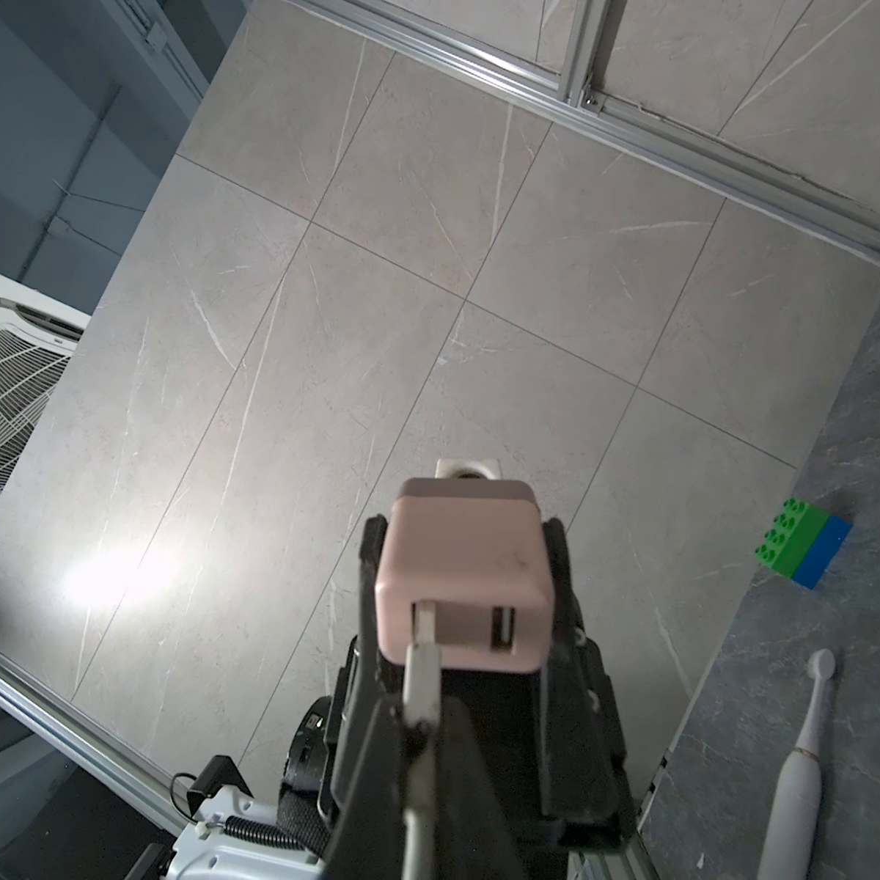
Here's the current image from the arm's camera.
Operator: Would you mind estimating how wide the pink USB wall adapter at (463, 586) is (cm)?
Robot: 3.8 centimetres
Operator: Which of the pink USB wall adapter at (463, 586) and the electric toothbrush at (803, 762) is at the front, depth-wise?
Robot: the pink USB wall adapter
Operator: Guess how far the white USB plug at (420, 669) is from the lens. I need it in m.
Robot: 0.089 metres
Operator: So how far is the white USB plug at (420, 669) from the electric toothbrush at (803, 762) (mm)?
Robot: 417 millimetres
